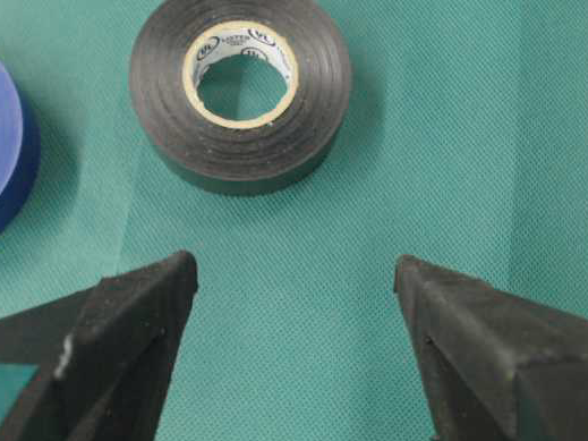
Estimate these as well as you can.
### how far the point at (84, 77) from the point at (171, 399)
I need it in centimeters. Just the number.
11.2

### How much distance separates the camera from the point at (171, 399) (centimeters)? Just the number.
22.6

### Tell me if the point at (265, 42) is beyond 19cm from the camera.
yep

### What is the distance between the camera and the point at (176, 83) (centimeters)? Just the number.
23.2

### I'm wondering how far the point at (246, 10) is from the point at (265, 42). I need it in centimeters. Just the number.
1.2

### What's the depth of the point at (368, 127) in this frame (centimeters)? Just the number.
25.2

### depth from camera for the point at (104, 221)
I need it in centimeters. Just the number.
24.0

### Is the point at (84, 77) out past 17cm from the camera?
yep

